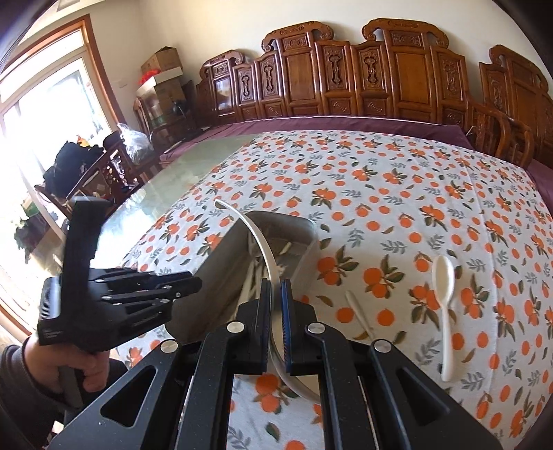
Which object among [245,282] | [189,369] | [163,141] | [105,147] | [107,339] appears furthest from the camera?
[163,141]

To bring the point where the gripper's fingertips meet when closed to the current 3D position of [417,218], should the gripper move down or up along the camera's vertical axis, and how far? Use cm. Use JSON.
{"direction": "up", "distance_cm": 6.0}

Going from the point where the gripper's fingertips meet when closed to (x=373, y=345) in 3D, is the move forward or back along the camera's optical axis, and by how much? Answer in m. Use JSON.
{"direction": "back", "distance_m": 0.063}

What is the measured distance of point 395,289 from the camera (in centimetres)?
22.5

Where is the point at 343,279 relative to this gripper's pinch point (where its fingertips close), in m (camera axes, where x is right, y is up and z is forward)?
(0.085, -0.022, 0.129)

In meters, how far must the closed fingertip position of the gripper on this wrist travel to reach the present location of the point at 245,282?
0.157

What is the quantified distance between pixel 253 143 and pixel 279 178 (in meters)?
0.302

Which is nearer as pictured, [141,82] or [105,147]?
[105,147]

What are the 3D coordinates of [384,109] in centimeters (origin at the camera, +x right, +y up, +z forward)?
(62.2, 70.6, 95.2)

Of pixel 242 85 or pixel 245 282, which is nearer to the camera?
pixel 245 282

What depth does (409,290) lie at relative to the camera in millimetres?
218

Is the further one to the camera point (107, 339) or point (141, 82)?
point (141, 82)

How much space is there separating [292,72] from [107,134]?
1.897m

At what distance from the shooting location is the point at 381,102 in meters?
0.936

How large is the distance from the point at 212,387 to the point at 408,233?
1.050 feet

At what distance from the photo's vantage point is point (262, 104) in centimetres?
135.5

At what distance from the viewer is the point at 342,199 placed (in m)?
0.369

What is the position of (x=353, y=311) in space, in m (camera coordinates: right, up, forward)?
(0.091, -0.090, 0.224)

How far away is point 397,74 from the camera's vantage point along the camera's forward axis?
30.83 inches

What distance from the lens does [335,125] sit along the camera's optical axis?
972mm

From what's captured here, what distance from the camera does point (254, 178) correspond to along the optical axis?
501 millimetres

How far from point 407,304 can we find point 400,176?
285mm

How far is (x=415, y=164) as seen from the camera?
396 mm

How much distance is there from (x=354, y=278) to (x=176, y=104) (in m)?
1.899

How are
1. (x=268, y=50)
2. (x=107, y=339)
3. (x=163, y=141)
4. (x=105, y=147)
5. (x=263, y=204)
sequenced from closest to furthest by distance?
(x=107, y=339)
(x=263, y=204)
(x=105, y=147)
(x=268, y=50)
(x=163, y=141)

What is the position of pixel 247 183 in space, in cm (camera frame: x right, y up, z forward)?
(-6.6, 11.7, 49.1)

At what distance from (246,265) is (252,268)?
21mm
